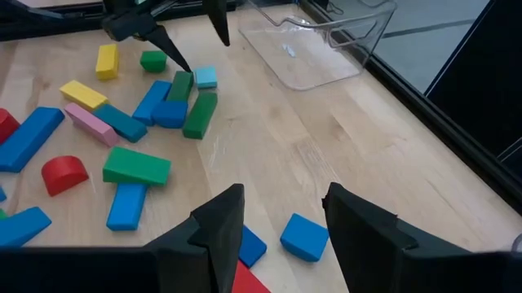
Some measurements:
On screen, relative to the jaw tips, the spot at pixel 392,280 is lower.
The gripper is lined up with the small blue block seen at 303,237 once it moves 0.03 m right and 0.10 m down.
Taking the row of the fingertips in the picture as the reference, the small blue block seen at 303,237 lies below it.
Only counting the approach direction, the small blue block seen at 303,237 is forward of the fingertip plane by 0.10 m.
